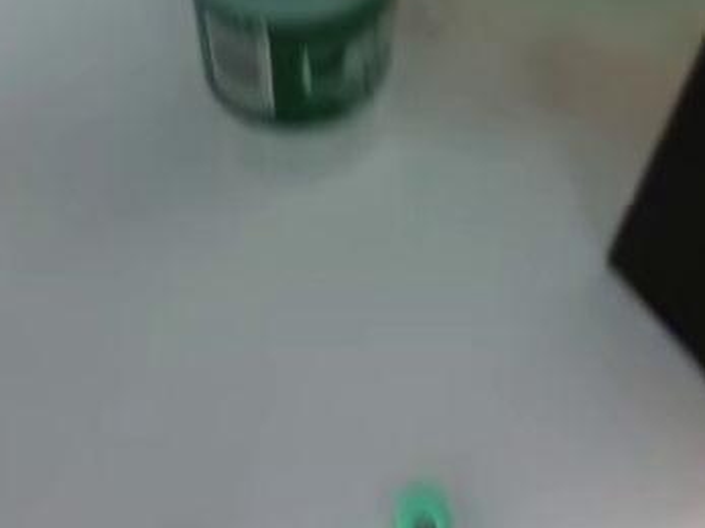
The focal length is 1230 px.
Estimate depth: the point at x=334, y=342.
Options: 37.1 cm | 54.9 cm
37.1 cm
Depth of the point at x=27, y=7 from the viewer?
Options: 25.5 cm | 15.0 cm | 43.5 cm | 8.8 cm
43.5 cm
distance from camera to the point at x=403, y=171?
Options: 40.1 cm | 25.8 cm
40.1 cm
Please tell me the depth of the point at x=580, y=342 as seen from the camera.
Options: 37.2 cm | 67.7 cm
37.2 cm
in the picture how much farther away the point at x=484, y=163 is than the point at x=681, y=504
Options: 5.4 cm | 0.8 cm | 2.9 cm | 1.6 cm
5.4 cm
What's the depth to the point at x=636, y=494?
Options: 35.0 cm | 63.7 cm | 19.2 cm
35.0 cm
